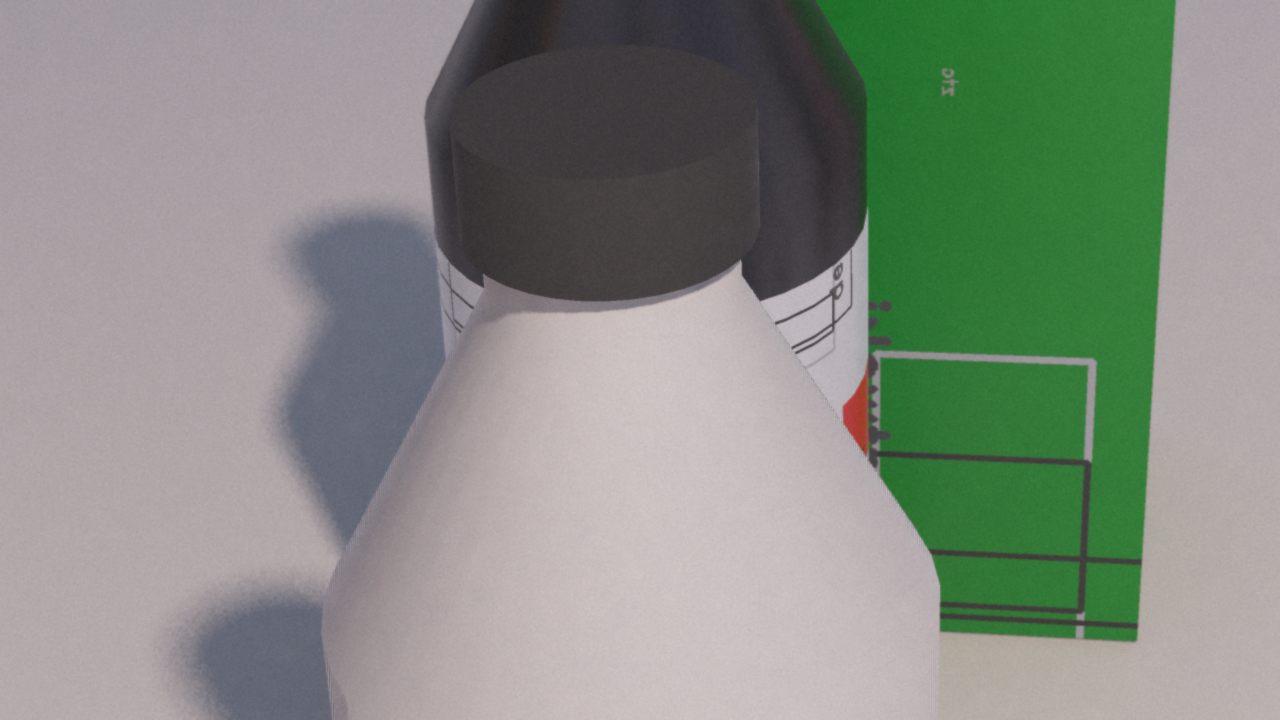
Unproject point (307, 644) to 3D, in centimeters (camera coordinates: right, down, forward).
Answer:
(-6.2, 5.3, 51.7)

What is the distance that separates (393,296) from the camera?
2.064 ft

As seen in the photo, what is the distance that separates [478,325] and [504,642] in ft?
0.105

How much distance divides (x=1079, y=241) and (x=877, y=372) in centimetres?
4.4

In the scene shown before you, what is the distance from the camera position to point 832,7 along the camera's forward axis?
449mm

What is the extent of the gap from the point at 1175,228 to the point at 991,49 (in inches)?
8.03

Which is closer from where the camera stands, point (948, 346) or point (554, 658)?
point (554, 658)

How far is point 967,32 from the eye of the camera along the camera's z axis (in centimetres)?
44.8

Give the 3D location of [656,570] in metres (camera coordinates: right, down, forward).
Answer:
(0.002, 0.021, 0.269)

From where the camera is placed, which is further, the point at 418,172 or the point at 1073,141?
the point at 418,172

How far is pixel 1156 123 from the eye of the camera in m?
0.452

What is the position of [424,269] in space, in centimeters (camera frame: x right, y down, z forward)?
(-5.0, -2.1, 63.9)

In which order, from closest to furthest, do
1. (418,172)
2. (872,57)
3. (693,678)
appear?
(693,678), (872,57), (418,172)

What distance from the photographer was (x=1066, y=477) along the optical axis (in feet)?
1.605

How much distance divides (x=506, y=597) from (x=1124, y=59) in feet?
0.688

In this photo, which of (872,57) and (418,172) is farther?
(418,172)

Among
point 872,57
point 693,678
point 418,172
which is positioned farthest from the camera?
point 418,172

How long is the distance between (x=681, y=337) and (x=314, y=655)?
0.259m

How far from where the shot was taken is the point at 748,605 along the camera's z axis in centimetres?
27.2

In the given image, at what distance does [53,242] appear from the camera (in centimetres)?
65.9

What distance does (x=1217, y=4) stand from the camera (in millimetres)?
748

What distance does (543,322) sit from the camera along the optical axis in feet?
0.881

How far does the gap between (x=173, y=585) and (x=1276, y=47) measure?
342mm
